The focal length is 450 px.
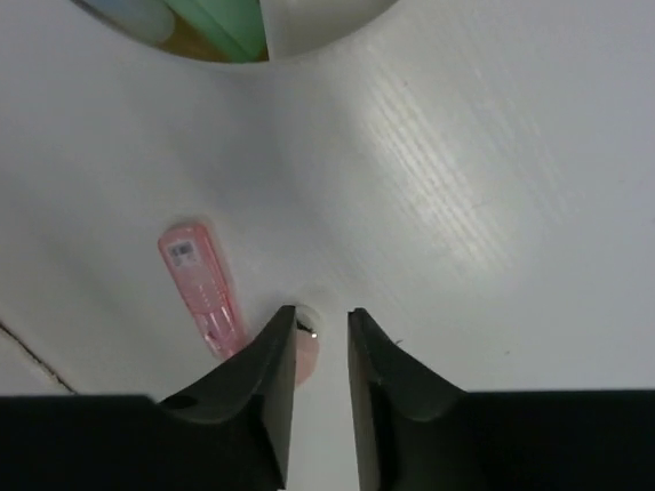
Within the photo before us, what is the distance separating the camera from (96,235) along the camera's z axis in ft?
0.809

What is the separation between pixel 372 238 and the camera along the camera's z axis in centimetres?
24.4

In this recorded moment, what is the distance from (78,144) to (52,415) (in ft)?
0.771

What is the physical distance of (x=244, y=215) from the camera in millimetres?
241

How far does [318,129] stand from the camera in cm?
22.6

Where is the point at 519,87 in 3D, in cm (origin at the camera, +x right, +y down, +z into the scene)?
(9.4, -7.7, 21.8)

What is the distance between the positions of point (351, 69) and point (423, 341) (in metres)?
0.156

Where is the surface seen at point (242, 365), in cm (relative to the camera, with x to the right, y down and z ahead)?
(-1.7, 2.5, 9.2)

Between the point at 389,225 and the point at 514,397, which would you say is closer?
the point at 514,397

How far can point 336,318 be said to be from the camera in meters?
0.260

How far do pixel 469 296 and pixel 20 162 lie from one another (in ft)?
0.830

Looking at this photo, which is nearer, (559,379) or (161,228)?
(161,228)

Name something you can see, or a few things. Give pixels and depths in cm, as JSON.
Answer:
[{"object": "pink bar", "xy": [199, 291], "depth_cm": 24.4}]

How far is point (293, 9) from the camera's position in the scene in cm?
20.9

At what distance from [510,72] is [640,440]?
0.219 meters

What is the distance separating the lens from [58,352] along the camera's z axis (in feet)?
0.890

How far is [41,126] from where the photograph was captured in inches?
9.00

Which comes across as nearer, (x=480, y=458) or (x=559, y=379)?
(x=480, y=458)
